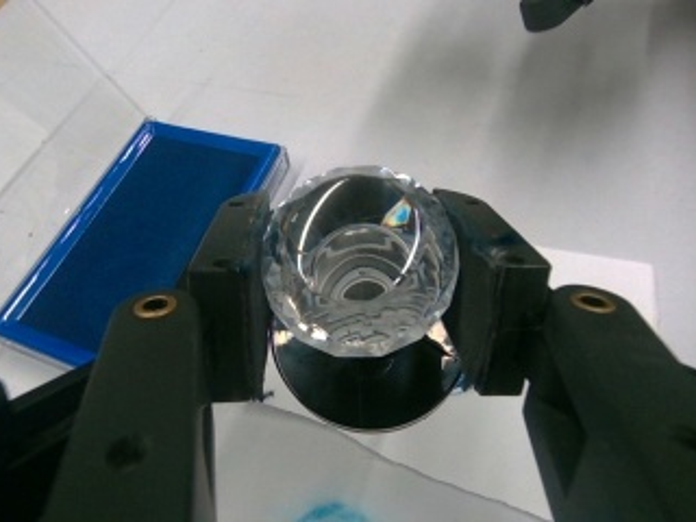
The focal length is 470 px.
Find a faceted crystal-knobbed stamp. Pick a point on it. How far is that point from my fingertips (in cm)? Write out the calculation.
Where the fingertips would meet: at (347, 241), depth ≈ 10.8 cm
Faceted crystal-knobbed stamp: at (359, 281), depth ≈ 8.0 cm
Ahead = object depth - fingertip depth = 8.0 - 10.8 = -2.8 cm
Right of the fingertips ≈ 0.1 cm
Down from the fingertips ≈ 0.8 cm
Distance = sqrt(ahead^2 + right^2 + down^2) = sqrt((-2.8)^2 + 0.1^2 + 0.8^2) = 2.9 cm
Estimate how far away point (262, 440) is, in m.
0.181
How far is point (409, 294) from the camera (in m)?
0.078
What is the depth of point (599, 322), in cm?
6.4
